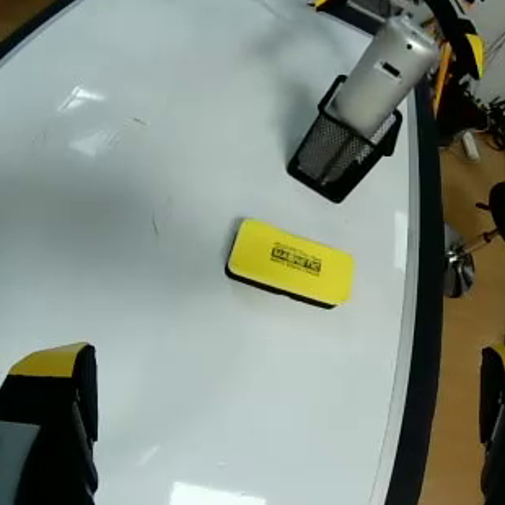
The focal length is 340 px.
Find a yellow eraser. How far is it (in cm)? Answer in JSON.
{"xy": [271, 259], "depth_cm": 28.7}
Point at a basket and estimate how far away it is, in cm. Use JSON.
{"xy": [333, 158], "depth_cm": 32.8}
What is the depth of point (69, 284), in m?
0.24
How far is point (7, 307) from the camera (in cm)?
20.4
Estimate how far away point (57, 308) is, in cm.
22.3
